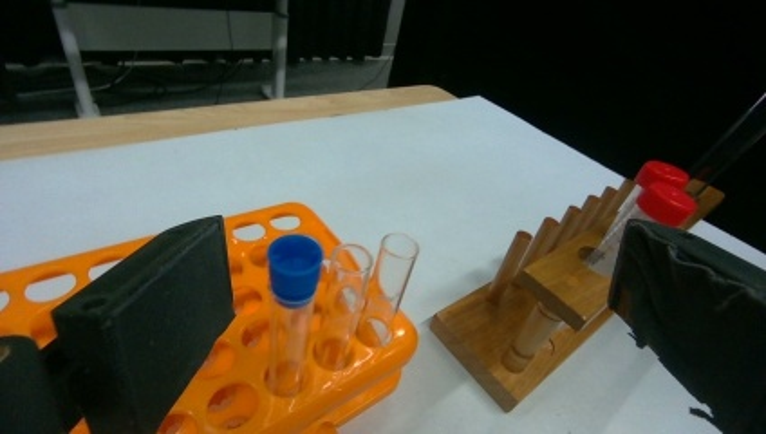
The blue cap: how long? 2.2 centimeters
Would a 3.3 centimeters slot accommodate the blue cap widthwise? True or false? true
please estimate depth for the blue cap 11.8 centimeters
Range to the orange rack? 15.2 centimeters
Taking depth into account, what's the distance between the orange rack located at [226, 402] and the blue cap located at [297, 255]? 7.8 centimeters
